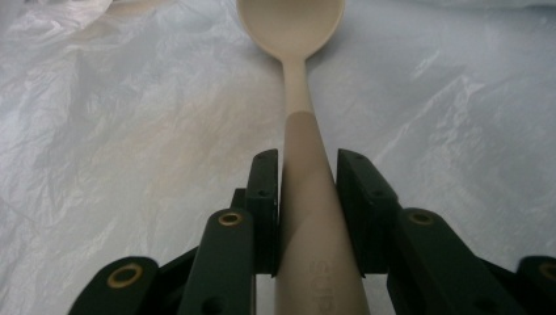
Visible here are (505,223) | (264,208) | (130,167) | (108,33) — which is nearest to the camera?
(264,208)

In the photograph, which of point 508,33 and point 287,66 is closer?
point 287,66

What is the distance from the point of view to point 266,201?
0.251 ft

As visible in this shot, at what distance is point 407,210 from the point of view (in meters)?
0.073

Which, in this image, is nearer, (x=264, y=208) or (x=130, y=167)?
(x=264, y=208)

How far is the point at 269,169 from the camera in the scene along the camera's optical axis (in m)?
0.093

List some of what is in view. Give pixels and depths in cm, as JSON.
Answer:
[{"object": "beige spoon", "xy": [302, 99], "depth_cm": 18.0}]

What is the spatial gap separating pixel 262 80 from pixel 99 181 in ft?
0.453

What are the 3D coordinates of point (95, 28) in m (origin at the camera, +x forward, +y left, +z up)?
(0.327, 0.212, 0.150)

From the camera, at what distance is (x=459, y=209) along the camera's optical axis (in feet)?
0.479

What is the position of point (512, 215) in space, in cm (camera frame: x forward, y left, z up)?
(14.2, -11.8, -2.9)

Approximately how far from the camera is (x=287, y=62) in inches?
8.69

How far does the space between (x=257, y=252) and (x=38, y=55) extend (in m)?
0.362

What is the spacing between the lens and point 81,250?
0.150m

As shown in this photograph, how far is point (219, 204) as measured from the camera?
16.1 cm

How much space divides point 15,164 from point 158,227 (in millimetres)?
125

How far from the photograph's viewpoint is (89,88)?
9.61 inches

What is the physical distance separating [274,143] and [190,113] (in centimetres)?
7.2
